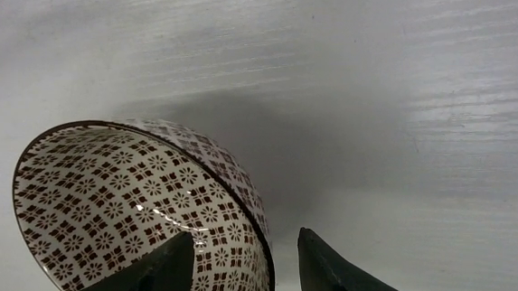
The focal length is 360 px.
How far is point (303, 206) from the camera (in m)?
0.186
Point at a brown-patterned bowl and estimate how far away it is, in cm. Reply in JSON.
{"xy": [105, 190], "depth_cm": 18.3}
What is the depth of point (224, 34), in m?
0.154
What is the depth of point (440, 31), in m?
0.132
